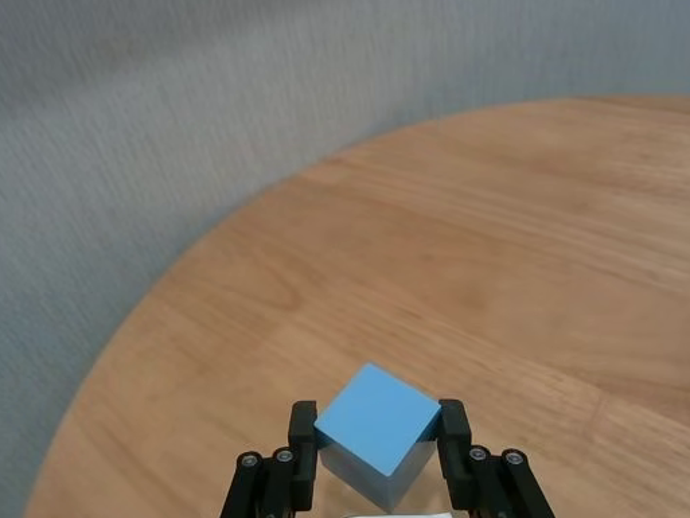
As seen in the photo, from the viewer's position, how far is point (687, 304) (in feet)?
0.879

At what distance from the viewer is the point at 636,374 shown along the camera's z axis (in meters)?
0.242

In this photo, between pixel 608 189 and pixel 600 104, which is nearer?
pixel 608 189

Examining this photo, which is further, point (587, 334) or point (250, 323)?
point (250, 323)

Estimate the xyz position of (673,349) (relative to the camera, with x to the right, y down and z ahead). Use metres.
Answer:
(0.158, 0.043, 0.250)

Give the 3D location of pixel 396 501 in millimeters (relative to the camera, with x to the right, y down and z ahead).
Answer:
(17, 79, 169)

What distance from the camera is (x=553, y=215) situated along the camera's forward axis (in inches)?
13.31

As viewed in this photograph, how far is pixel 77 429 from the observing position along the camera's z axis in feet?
0.889

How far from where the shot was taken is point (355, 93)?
1.417ft

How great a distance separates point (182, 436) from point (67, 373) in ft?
0.598

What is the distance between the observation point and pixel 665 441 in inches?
8.53

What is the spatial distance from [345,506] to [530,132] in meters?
0.321

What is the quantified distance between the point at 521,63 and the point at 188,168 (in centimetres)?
35.7

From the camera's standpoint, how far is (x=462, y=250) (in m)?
0.327

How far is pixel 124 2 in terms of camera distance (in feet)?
0.999

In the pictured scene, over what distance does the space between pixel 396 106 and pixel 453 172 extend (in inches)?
4.17

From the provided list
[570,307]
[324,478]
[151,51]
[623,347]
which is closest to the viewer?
[324,478]

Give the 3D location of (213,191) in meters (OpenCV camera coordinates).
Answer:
(-0.098, -0.050, 0.395)

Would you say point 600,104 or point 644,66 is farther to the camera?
point 644,66

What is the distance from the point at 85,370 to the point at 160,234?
122mm

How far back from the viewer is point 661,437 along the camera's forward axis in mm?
219

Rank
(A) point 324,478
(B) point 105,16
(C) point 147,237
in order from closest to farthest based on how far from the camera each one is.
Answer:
(A) point 324,478 → (B) point 105,16 → (C) point 147,237

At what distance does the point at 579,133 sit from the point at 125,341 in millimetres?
354
